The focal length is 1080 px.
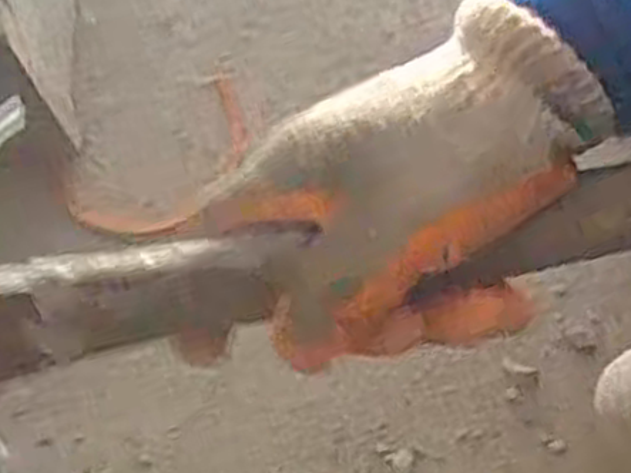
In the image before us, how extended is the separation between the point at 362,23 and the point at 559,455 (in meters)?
0.280

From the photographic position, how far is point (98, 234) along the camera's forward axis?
61.9 cm

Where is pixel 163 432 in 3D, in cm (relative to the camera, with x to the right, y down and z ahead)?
(-8.3, 10.6, 58.4)

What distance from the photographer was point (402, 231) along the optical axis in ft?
1.068

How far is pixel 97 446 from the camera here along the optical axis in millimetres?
582

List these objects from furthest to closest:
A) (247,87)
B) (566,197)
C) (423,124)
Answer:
(247,87)
(566,197)
(423,124)

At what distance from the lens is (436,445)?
0.580m

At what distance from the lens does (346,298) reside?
1.084 ft

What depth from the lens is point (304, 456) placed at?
1.906 feet

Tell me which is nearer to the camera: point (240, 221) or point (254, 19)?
point (240, 221)

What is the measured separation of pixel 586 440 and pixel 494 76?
0.306m

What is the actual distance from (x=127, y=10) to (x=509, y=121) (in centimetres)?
39.1

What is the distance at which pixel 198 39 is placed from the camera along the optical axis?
661 mm

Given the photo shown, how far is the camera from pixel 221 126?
0.640 m

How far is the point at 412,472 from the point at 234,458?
9.6cm

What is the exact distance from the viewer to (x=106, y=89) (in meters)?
0.654

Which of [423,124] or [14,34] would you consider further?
[14,34]

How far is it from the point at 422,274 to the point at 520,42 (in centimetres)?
7.8

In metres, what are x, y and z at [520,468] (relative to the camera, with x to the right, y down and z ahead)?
(0.110, 0.124, 0.575)

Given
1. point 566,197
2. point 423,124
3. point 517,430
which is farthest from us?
point 517,430

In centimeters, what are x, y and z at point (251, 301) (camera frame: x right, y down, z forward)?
(-2.1, 2.1, 35.3)

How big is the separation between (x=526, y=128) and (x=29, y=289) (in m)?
0.162

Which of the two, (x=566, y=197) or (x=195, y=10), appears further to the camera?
(x=195, y=10)
